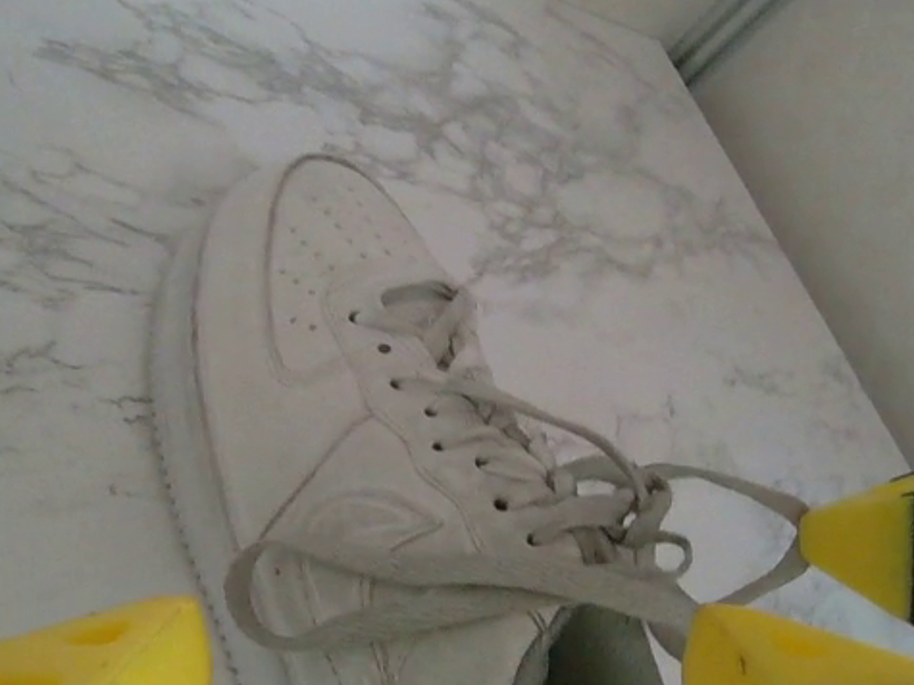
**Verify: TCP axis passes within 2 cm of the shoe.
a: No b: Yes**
a

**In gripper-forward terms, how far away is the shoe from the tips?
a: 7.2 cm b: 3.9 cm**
a

